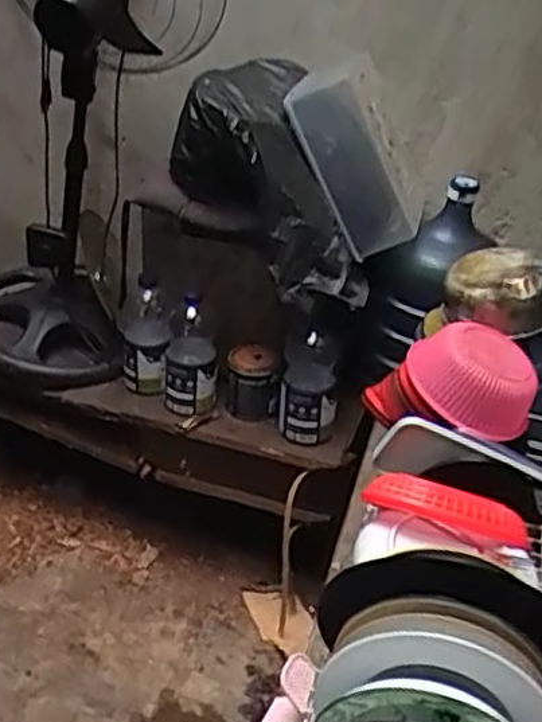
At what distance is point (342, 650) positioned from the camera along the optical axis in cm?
83.4

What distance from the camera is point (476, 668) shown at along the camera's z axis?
75.8 centimetres

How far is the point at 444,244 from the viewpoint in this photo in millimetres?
1610

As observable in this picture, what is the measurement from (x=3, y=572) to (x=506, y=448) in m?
1.154

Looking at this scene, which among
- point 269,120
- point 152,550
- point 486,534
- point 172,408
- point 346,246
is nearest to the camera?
point 486,534

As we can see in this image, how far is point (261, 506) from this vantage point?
5.786 ft

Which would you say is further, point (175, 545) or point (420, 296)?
point (175, 545)

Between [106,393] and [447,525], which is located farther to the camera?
[106,393]

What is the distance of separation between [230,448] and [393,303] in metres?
0.439

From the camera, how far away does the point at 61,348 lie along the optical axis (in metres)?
1.836

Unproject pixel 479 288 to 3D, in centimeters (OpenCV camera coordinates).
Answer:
(31.8, -11.2, 130.0)

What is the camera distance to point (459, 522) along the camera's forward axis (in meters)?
1.041

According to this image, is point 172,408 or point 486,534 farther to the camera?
point 172,408

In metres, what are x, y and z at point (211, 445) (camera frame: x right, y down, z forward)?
(-0.123, 0.175, 1.718)

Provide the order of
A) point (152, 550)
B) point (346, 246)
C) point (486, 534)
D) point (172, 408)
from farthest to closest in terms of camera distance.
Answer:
point (152, 550) → point (172, 408) → point (346, 246) → point (486, 534)

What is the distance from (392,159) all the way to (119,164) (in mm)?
564

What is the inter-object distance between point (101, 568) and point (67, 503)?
0.723ft

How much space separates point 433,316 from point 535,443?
26.8 cm

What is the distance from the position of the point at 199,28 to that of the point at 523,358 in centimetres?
84.0

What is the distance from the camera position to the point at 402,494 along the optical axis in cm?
106.3

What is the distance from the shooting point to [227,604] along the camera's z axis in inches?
72.51

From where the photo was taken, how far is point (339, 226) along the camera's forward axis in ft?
4.984

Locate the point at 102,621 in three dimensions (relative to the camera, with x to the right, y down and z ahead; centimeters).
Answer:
(-35.6, 55.2, 174.9)
